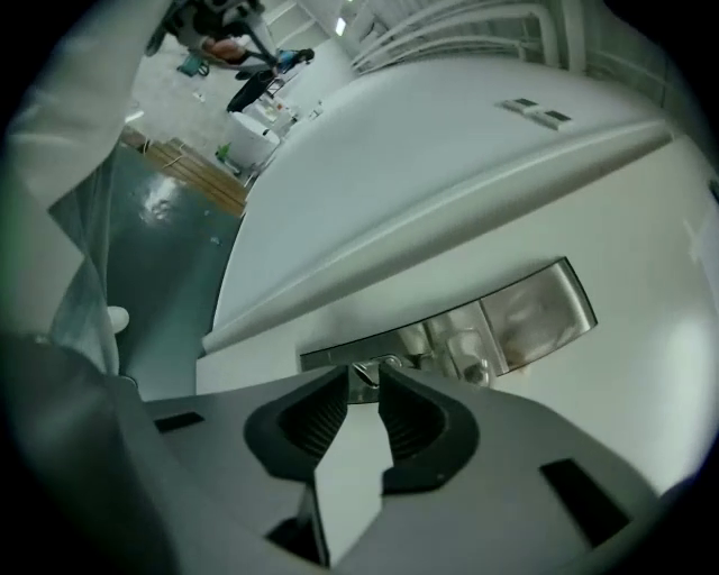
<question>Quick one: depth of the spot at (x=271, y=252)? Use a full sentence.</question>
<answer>The distance from the camera to the spot at (x=271, y=252) is 53.0 cm.</answer>
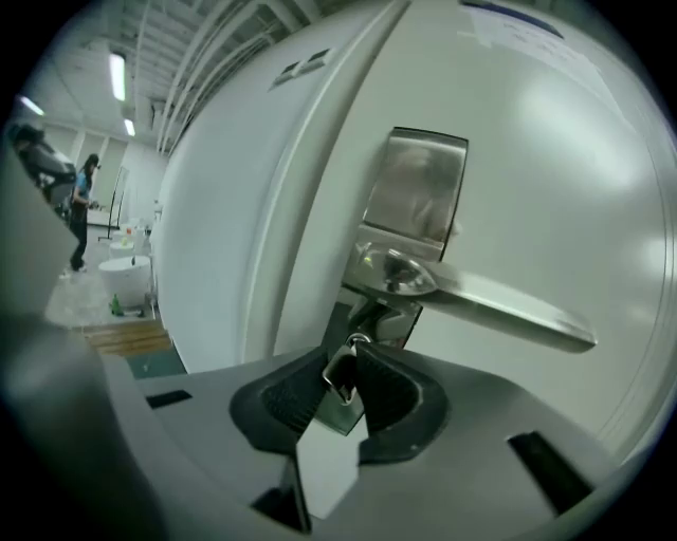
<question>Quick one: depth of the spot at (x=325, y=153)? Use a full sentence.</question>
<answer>The distance from the camera to the spot at (x=325, y=153) is 19.6 cm.</answer>
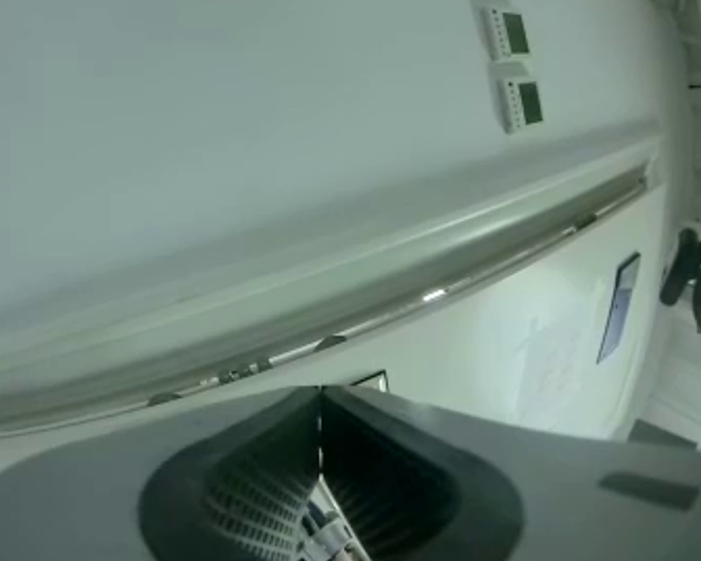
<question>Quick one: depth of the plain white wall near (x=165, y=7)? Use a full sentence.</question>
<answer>The distance from the camera to the plain white wall near (x=165, y=7) is 22.1 cm.</answer>
